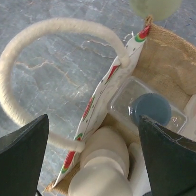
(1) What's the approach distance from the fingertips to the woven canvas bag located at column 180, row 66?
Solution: 112mm
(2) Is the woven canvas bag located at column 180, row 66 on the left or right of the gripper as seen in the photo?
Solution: right
